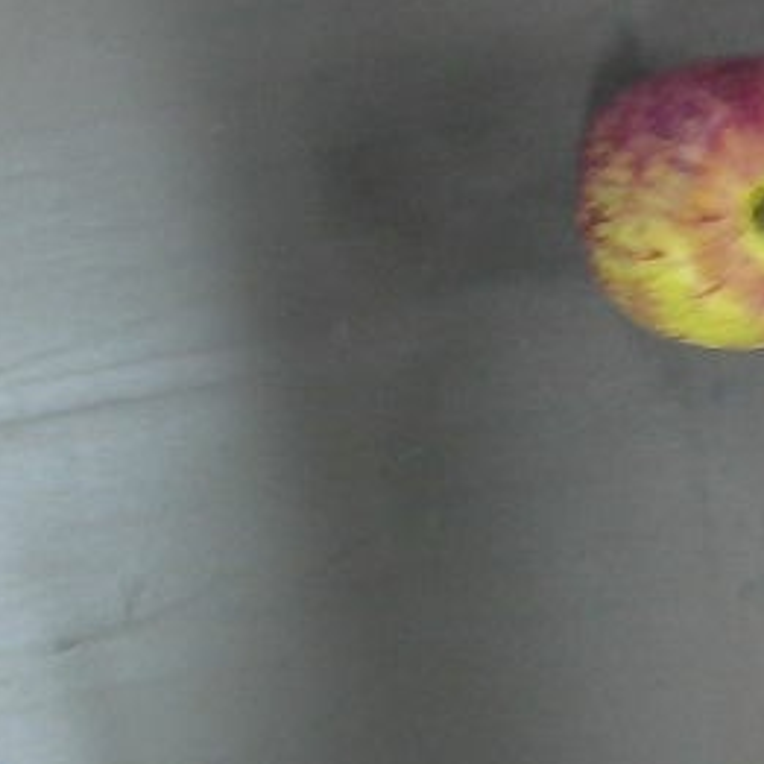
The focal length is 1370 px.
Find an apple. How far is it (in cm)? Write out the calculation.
Location: (747, 185)
Opposite edges: (744, 60), (744, 346)
Size in the image = 346 - 60 = 286 px
True size ≈ 6.1 cm
Distance from the camera = focal length · true size / size in the image = 1370 · 6.1 / 286 = 29.2 cm
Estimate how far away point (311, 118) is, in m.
0.342
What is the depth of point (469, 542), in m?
0.371
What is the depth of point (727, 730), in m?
0.385
